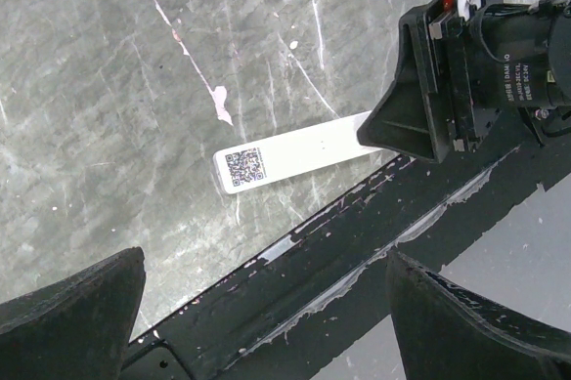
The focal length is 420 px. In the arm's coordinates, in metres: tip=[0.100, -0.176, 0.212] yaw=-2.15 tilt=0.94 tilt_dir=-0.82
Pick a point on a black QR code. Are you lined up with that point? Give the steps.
Black QR code: pixel (245, 164)
Spot straight below the gripper: (194, 232)
Offset right in the image ≈ 0.037 m
Offset up in the image ≈ 0.054 m
Image right, in the arm's axes = (cos(yaw), sin(yaw)) = (cos(-2.15), sin(-2.15)) = (-0.547, -0.837)
Image up, in the arm's axes = (-sin(yaw), cos(yaw)) = (0.837, -0.547)
Move = offset right · image right + offset up · image up = 0.037 · (-0.547, -0.837) + 0.054 · (0.837, -0.547) = (0.025, -0.061) m
Goal = tip + move = (0.100, -0.176) + (0.025, -0.061) = (0.125, -0.237) m
Length of the move = √(0.025² + (-0.061)²) = 0.066 m
Lined up (within 0.02 m)? 0.066 ≥ 0.02, so no
